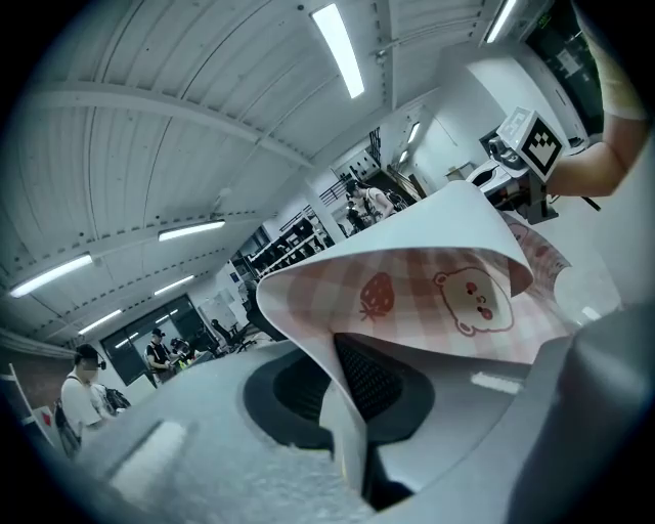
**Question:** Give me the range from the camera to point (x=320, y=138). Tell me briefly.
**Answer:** The distance from the camera to point (x=320, y=138) is 2.21 metres.

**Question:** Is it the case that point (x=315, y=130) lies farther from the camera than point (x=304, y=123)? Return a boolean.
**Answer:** true

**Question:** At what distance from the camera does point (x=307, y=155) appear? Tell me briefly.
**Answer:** Measured from the camera, point (x=307, y=155) is 2.47 metres away.

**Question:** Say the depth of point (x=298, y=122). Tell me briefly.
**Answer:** Looking through the camera, point (x=298, y=122) is about 1.63 metres away.

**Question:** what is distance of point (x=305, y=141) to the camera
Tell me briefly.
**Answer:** Point (x=305, y=141) appears at a camera distance of 2.09 metres.

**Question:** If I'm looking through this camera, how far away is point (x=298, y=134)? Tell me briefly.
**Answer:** From the viewpoint of this photo, point (x=298, y=134) is 1.85 metres away.

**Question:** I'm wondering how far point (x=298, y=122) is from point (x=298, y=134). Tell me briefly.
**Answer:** A string stretched from point (x=298, y=134) to point (x=298, y=122) would measure 0.23 metres.

